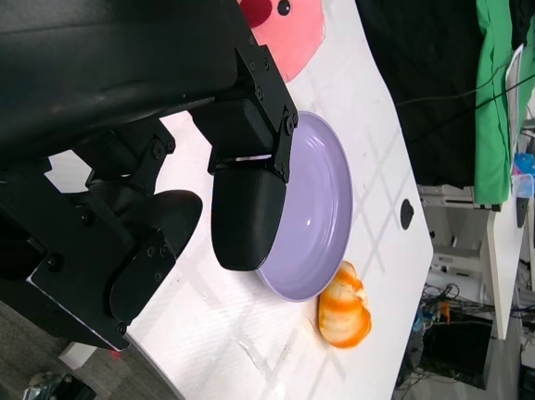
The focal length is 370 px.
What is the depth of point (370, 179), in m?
0.571
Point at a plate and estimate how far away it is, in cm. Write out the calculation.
Pixel: (300, 266)
Endpoints: (290, 300), (335, 133)
Span in the image = sqrt((335 - 290)**2 + (300 - 133)**2) = 173 px
Physical span ~ 20.2 cm
Depth = focal length * physical span / span in the image = 370 * 20.2 / 173 = 43.2 cm
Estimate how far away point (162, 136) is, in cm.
13.6
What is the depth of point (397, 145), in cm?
65.4
